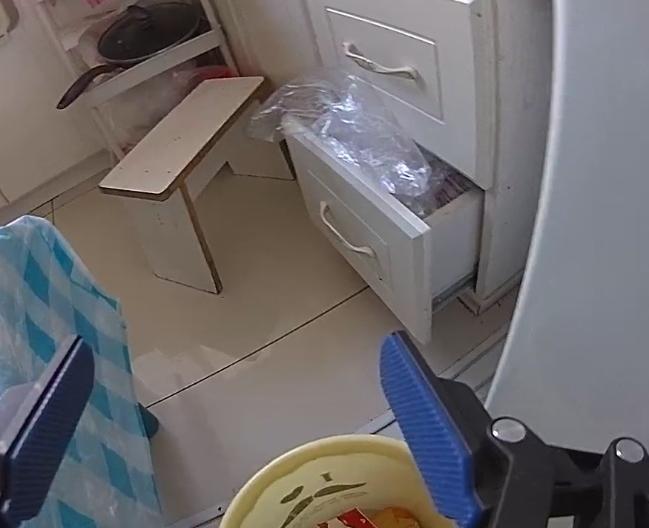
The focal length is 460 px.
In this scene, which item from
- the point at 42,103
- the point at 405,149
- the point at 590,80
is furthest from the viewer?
the point at 42,103

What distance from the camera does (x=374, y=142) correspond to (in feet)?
1.76

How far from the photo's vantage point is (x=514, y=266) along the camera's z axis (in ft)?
2.06

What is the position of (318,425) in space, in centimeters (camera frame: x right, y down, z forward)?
(-0.2, 23.8, 65.0)

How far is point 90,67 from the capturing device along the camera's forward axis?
2.952ft

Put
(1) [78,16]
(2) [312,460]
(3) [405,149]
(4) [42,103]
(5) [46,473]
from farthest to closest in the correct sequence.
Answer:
(4) [42,103]
(1) [78,16]
(3) [405,149]
(2) [312,460]
(5) [46,473]

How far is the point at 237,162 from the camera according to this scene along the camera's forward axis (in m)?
1.05

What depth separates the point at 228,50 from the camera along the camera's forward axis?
0.97m

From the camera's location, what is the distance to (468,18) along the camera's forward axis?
0.34m

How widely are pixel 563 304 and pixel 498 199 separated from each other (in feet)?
0.96

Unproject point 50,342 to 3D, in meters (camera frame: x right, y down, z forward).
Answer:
(-0.285, 0.090, 0.416)

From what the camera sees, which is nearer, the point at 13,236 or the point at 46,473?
the point at 46,473

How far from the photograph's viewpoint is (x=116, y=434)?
46.1 cm

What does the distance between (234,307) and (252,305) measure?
3.5 centimetres

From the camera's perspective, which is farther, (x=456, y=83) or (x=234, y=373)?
(x=234, y=373)

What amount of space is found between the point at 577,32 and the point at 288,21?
614 mm

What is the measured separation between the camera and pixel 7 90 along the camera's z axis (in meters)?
0.92

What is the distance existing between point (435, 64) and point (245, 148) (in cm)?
65.6

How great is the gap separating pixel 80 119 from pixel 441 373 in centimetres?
109.6

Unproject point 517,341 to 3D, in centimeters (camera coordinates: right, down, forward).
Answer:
(12.9, 5.2, 28.2)

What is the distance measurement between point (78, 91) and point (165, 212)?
0.37 meters

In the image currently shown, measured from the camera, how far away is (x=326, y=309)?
78.5cm

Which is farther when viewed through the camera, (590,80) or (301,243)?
(301,243)
